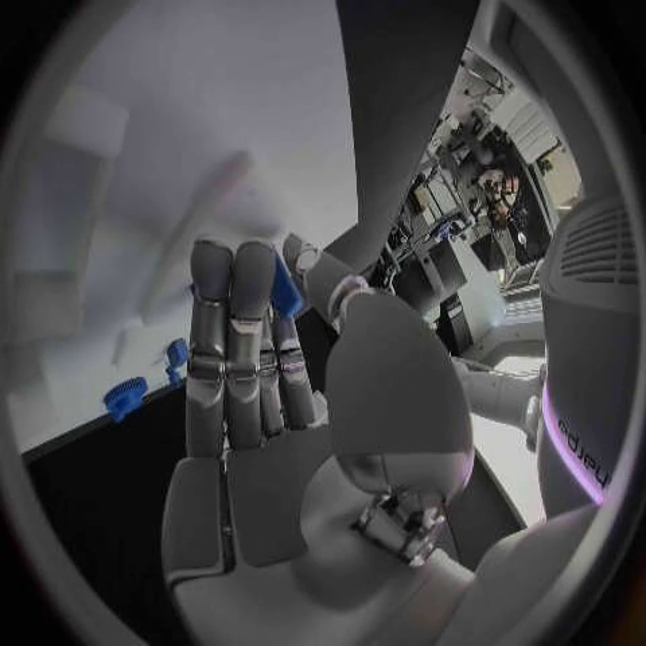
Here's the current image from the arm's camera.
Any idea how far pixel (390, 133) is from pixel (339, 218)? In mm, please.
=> ~82 millimetres
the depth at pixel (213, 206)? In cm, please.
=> Its depth is about 6.8 centimetres.
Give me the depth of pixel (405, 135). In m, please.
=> 0.097 metres.
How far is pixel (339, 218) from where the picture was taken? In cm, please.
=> Looks like 16.5 centimetres.
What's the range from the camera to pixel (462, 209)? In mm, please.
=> I'd say 866 millimetres.
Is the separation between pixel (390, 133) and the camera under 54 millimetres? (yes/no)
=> no
